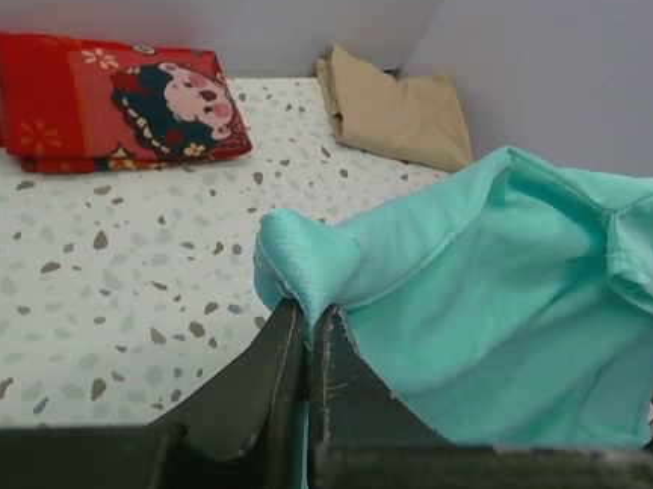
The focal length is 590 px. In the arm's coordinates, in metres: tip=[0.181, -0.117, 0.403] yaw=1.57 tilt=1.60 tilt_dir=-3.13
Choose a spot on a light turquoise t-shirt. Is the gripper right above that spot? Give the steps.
Light turquoise t-shirt: pixel (522, 295)
Going straight down, the gripper lands at: (312, 310)
Error right in the image ≈ 0.112 m
Error up in the image ≈ 0.064 m
Image right, in the arm's axes = (cos(yaw), sin(yaw)) = (cos(1.57), sin(1.57)) = (0.001, 1.000)
Image up, in the arm's axes = (-sin(yaw), cos(yaw)) = (-1.000, 0.001)
Move = error right × image right + error up × image up = 0.112 × (0.001, 1.000) + 0.064 × (-1.000, 0.001) = (-0.064, 0.112) m
New position = tip + move = (0.181, -0.117) + (-0.064, 0.112) = (0.117, -0.005) m
Length of the move = √((-0.064)² + 0.112²) = 0.129 m
Lined up (within 0.02 m)? 0.129 ≥ 0.02, so no
